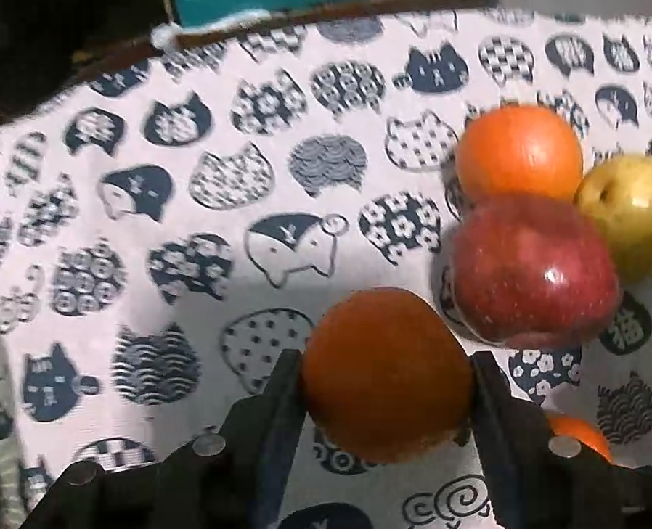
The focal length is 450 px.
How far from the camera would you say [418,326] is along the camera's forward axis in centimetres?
10.2

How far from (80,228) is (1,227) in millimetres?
69

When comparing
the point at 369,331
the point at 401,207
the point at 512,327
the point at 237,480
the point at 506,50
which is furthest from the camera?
the point at 506,50

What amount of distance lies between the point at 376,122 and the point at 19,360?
8.68 inches

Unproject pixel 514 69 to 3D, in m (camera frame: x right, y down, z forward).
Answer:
(0.116, -0.123, 0.243)

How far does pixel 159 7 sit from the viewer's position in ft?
1.841

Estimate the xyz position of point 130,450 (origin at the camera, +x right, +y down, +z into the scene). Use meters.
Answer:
(-0.081, 0.075, 0.158)

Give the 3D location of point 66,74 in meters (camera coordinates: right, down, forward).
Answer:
(-0.449, -0.308, 0.611)

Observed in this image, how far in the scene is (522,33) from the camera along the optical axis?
0.245m

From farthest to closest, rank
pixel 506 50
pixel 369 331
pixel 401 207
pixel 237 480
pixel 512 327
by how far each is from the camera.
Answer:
pixel 506 50 > pixel 401 207 > pixel 512 327 > pixel 369 331 > pixel 237 480

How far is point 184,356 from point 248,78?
0.498 ft

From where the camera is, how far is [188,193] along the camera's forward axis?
213 mm

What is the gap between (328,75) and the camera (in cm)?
23.1

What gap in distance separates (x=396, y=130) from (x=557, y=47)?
137 mm

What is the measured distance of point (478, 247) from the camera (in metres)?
0.152

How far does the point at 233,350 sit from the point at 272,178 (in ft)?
0.286

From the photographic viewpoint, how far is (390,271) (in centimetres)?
20.5

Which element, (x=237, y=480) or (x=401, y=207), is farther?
(x=401, y=207)

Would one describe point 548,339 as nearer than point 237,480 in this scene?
No

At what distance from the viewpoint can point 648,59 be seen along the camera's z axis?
249 mm

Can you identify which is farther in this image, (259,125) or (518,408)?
(259,125)

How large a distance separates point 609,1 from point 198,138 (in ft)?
4.088

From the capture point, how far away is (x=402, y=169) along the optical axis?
225mm
